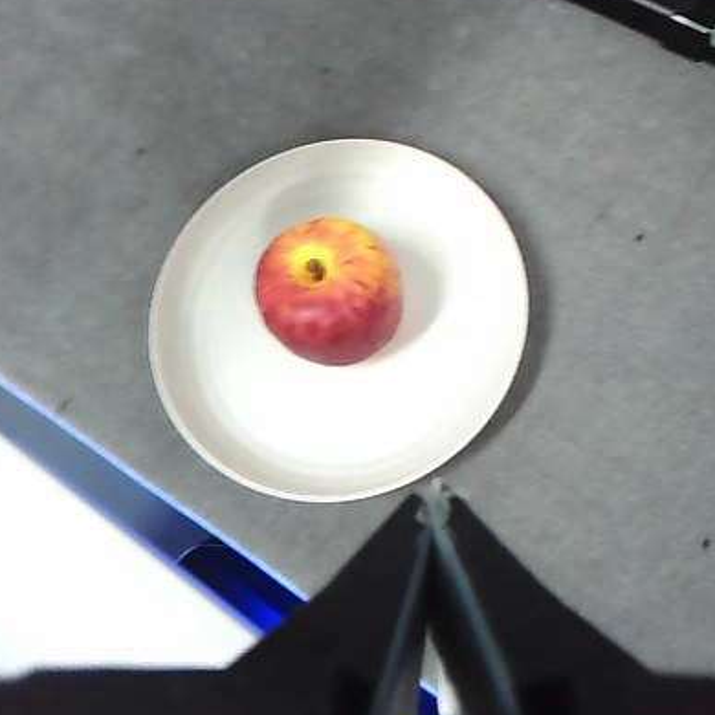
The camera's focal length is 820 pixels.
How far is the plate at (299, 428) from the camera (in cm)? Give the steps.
Real size: about 20.1 cm
Edges: (151, 320), (527, 320)
Apparent size = 527 - 151 = 376 px
Depth = focal length * real size / apparent size = 820 * 20.1 / 376 = 43.8 cm
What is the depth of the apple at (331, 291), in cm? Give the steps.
Real size: about 7.0 cm
Edges: (255, 291), (400, 291)
Apparent size = 400 - 255 = 145 px
Depth = focal length * real size / apparent size = 820 * 7.0 / 145 = 39.6 cm
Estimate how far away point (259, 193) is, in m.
0.465
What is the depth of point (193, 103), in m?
0.509
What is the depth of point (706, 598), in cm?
39.8
